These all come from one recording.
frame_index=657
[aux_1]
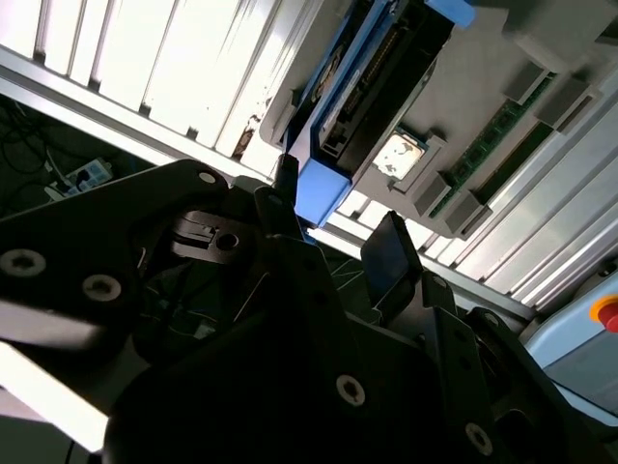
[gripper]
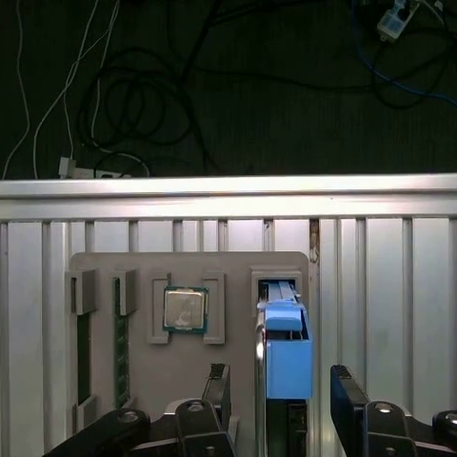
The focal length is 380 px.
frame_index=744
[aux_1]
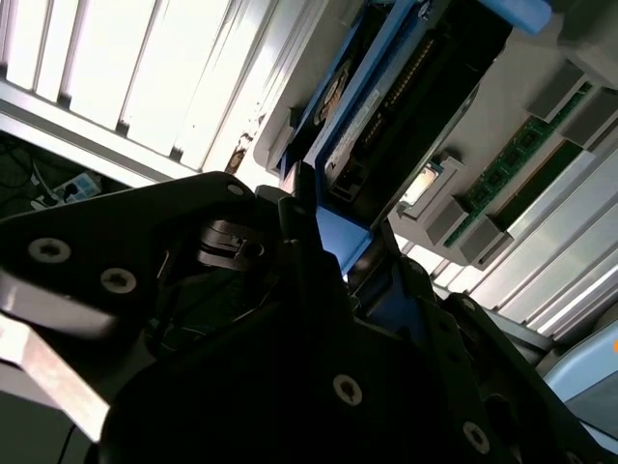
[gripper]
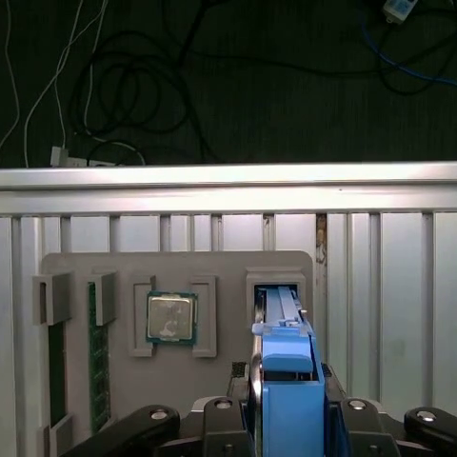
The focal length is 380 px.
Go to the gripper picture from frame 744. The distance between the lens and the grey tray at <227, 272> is 27.9 cm.
